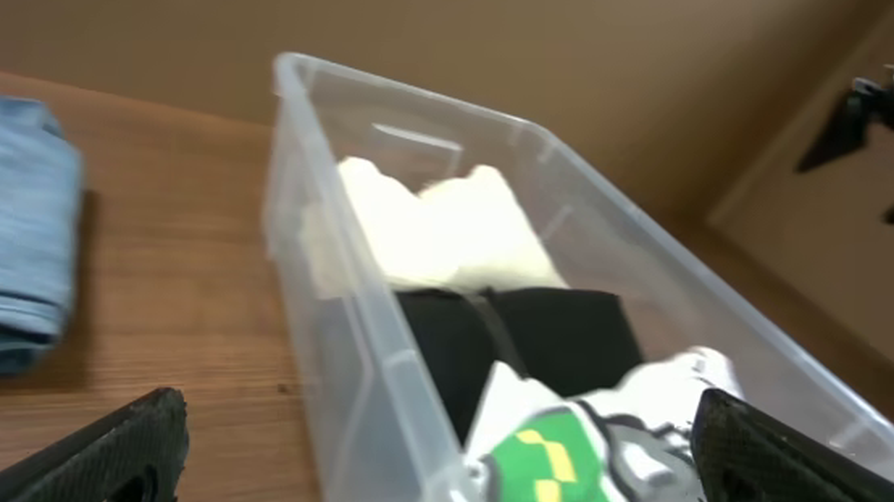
Q1. gripper to the container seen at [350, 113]: go left or go right?
A1. Left

Q2. Tell me whether the cloth seen at [2, 162] sits left of the fingers. True or false?
A2. True

Q3. Along the line the hand is pointing, how far ahead of the fingertips does the container lie (centimetres)?
A3. 35.9 centimetres

